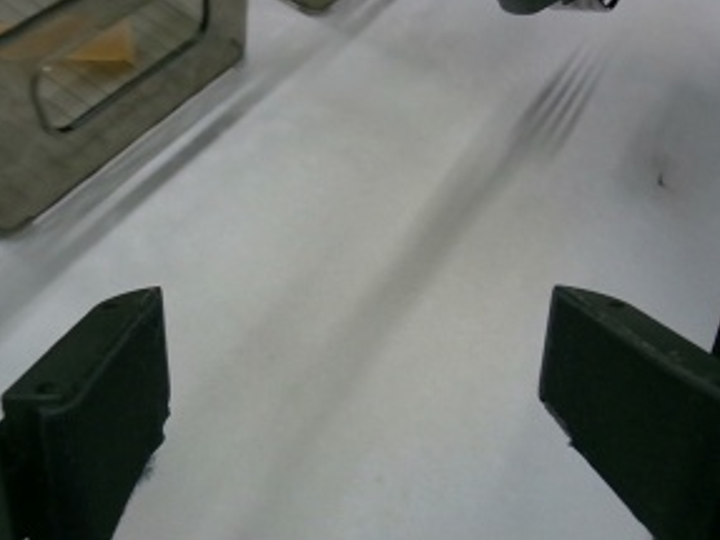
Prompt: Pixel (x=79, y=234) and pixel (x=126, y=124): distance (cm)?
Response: 5.0 cm.

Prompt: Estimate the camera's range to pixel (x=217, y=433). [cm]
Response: 18.0 cm.

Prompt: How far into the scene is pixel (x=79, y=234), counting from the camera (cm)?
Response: 20.5 cm.

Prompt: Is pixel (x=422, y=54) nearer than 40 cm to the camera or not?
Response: Yep.

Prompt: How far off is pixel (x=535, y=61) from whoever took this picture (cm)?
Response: 31.6 cm.

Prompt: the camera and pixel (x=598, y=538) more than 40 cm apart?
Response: Nope.

